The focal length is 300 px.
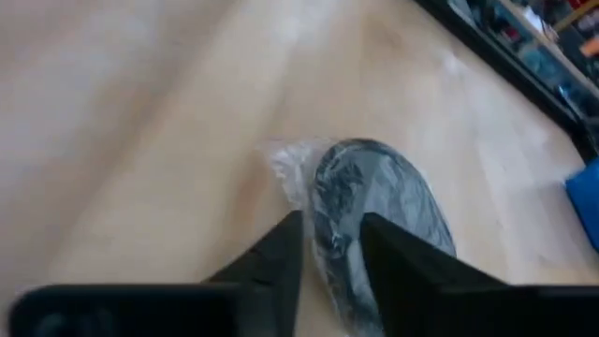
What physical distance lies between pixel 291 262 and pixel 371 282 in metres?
0.034

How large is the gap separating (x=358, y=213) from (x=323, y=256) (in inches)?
0.94

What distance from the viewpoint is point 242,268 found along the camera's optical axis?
65 mm

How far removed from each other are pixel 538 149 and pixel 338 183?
13.45 inches

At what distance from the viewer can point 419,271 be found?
6.4 cm

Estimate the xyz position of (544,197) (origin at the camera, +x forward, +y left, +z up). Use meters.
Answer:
(0.281, -0.225, -0.025)

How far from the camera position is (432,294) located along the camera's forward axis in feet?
0.191

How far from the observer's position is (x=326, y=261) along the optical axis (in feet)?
0.337

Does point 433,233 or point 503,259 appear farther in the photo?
point 503,259

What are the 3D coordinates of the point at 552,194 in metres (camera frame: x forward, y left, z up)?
(0.301, -0.250, -0.023)

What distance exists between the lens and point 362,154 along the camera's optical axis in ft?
0.438

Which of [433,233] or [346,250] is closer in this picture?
[346,250]

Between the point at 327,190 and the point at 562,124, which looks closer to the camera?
the point at 327,190

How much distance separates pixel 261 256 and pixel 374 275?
1.48 inches

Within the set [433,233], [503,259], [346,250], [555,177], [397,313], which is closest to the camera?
[397,313]

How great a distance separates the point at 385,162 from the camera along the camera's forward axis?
13.9cm

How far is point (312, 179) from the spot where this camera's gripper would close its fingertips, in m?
0.018

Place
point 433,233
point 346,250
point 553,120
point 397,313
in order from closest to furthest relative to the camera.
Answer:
1. point 397,313
2. point 346,250
3. point 433,233
4. point 553,120

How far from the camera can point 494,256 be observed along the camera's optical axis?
17.7cm

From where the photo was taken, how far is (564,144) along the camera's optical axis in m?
0.430

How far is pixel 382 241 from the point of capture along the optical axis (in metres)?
0.083

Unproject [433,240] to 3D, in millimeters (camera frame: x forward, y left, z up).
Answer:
(137, -59, -31)

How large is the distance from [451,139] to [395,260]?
177mm

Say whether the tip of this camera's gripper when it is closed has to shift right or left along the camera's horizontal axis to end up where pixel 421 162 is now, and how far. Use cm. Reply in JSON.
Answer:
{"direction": "right", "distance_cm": 6.1}

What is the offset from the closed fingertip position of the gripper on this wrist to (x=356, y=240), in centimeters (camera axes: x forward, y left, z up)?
(0.1, -0.9, -0.6)

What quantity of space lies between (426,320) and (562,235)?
0.288 meters

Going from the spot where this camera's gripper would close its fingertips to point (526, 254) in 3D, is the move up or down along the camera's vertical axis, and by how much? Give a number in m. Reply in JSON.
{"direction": "down", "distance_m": 0.037}
